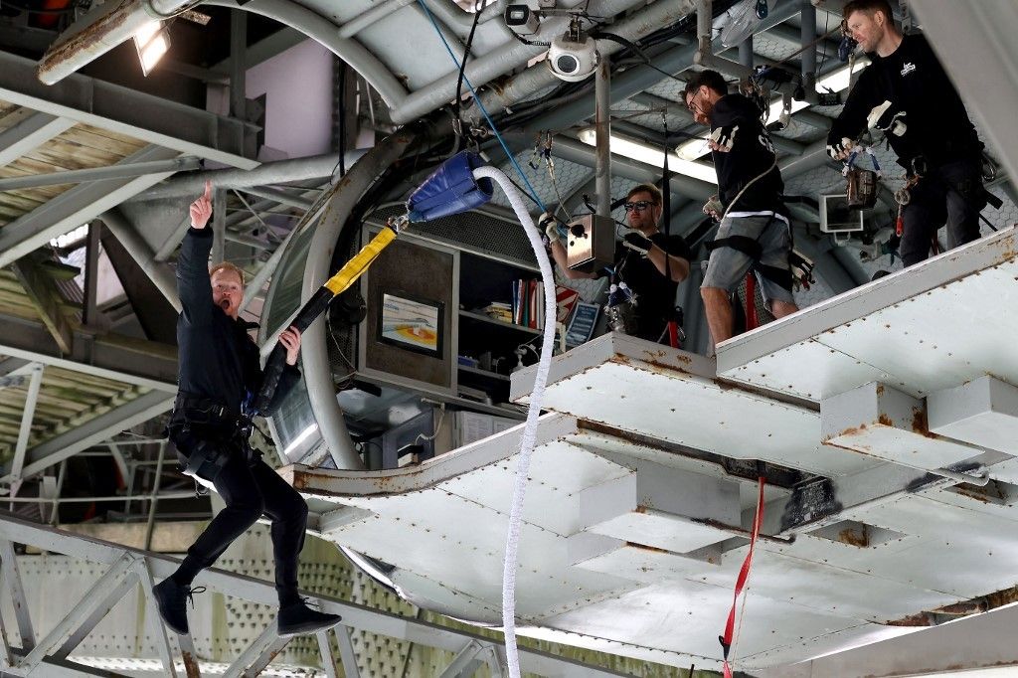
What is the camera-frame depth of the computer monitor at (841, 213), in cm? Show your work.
Edge pixels: (819, 213), (863, 213)
Real size across the line of sight ~ 31.3 cm
Size in the image = 863 - 819 = 44 px
Focal length ~ 3120 px
Depth = focal length * real size / size in the image = 3120 * 31.3 / 44 = 2219.5 cm
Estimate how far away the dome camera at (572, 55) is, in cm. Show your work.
Edge pixels: (546, 58), (599, 58)
Real size across the line of sight ~ 28.6 cm
Size in the image = 599 - 546 = 53 px
Depth = focal length * real size / size in the image = 3120 * 28.6 / 53 = 1683.6 cm
